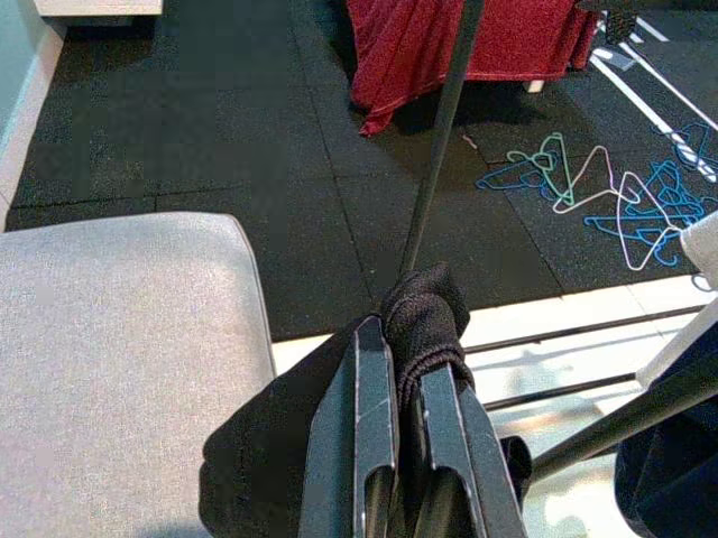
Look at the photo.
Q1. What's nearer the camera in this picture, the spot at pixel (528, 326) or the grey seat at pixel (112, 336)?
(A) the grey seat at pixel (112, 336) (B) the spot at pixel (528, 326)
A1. A

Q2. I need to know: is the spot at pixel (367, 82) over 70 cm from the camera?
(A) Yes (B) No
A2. A

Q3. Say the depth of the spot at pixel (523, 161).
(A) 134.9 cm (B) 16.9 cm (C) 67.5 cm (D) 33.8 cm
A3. A

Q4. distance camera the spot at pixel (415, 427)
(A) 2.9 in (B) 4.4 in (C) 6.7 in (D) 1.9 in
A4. A

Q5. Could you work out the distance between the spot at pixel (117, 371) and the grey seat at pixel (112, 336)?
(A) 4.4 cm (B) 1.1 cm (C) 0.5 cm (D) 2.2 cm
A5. A

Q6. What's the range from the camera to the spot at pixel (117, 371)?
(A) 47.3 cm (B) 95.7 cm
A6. A

